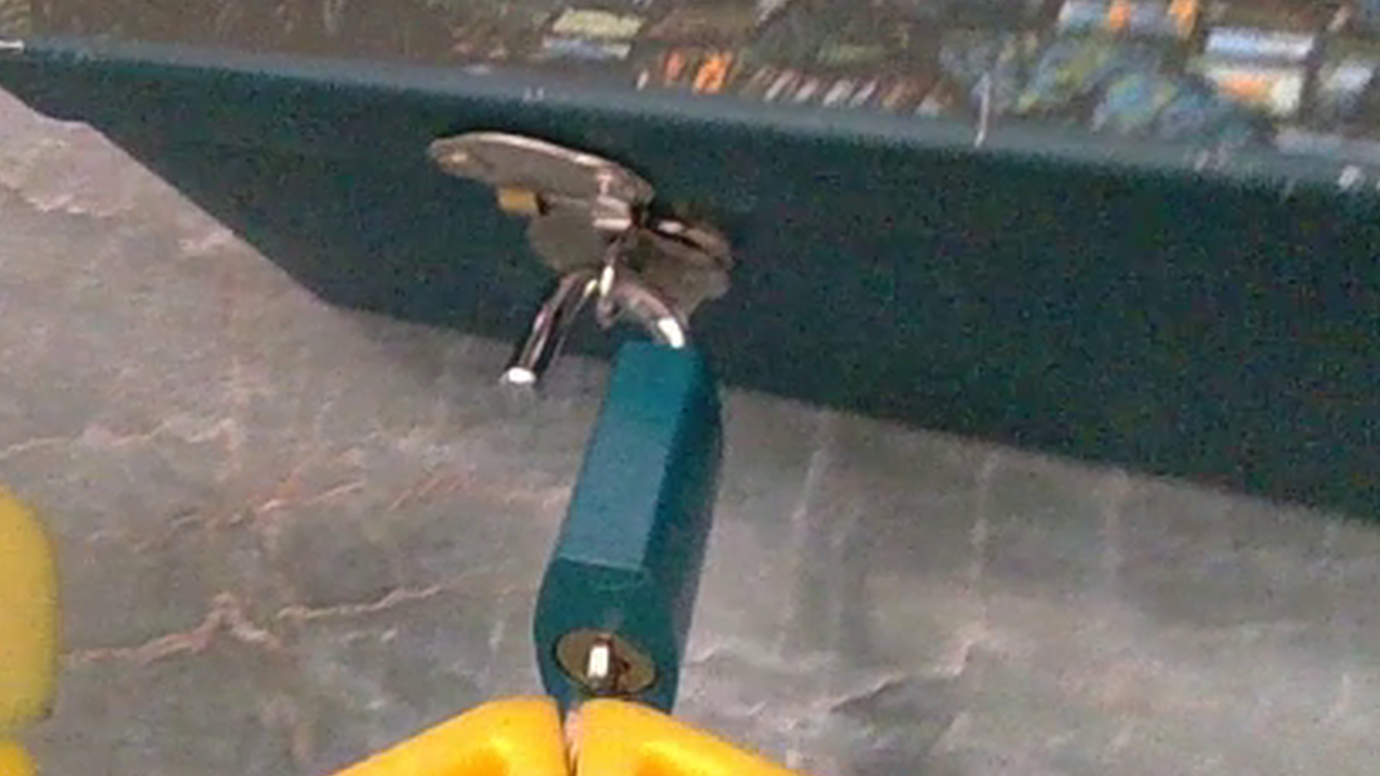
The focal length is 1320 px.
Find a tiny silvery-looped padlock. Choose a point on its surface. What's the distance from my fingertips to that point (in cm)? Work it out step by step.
Where the fingertips would meet: at (589, 768), depth ≈ 9.3 cm
Tiny silvery-looped padlock: at (619, 588), depth ≈ 10.3 cm
Ahead = object depth − fingertip depth = 10.3 − 9.3 = 1.0 cm
Right of the fingertips ≈ 0.2 cm
Down from the fingertips ≈ -1.1 cm
Straight-line distance = √(ahead² + right² + down²) = √(1.0² + 0.2² + (-1.1)²) = 1.5 cm
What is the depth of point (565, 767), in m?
0.08
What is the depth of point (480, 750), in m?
0.08
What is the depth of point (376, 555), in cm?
18.6
